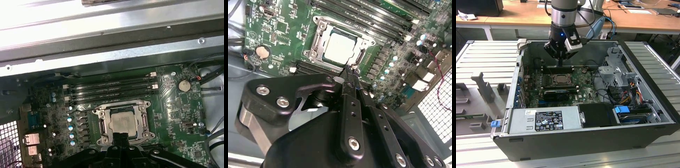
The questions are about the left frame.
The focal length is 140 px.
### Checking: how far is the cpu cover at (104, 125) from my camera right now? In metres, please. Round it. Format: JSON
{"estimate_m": 0.24}

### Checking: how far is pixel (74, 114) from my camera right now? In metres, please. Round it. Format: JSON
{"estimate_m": 0.25}

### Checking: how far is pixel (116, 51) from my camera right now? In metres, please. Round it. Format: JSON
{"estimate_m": 0.10}

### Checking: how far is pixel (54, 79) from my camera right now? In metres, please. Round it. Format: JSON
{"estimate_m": 0.24}

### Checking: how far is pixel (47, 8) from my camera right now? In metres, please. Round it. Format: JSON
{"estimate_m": 0.28}

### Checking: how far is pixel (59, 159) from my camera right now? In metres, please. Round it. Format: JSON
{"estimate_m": 0.24}

